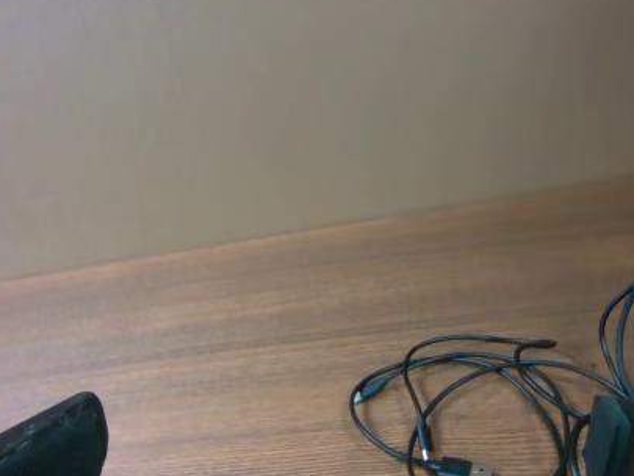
Question: What's the camera's distance to pixel (88, 132) (mm)?
Answer: 625 mm

Question: I want to know how far pixel (140, 371) is from pixel (559, 57). Measure in mm.
Answer: 523 mm

Question: depth from camera for pixel (381, 423)
Measure in mm.
Answer: 334 mm

